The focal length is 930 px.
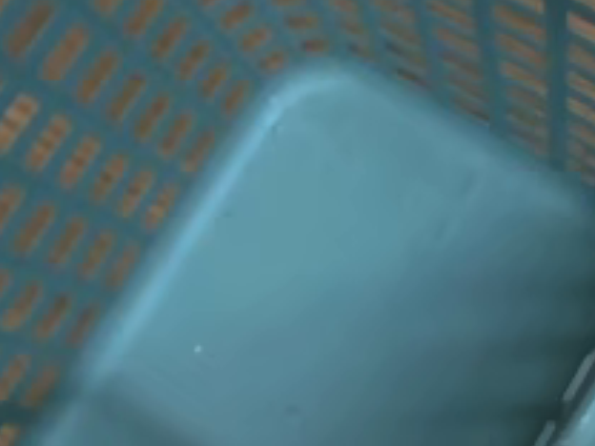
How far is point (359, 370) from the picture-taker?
489 millimetres

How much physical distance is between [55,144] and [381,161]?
0.553ft

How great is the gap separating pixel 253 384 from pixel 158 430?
0.182ft

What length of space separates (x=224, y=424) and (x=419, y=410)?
10.4cm

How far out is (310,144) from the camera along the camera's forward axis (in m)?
0.528

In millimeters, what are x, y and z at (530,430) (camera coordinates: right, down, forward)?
(116, 104, 449)

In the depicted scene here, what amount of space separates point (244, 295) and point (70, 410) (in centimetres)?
11.0

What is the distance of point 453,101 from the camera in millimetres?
488

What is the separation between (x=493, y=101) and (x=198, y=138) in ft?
0.524

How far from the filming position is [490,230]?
19.06 inches

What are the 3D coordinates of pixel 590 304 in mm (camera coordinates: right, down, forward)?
(149, 41, 454)

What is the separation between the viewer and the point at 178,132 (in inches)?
19.59

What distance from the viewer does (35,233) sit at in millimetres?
454

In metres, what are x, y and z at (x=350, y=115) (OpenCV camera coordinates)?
(0.032, -0.060, 0.526)

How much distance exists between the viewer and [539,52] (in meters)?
0.362

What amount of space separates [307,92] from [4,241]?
0.590 feet

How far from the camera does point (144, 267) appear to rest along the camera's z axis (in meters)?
0.526

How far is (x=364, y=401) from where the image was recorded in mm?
484
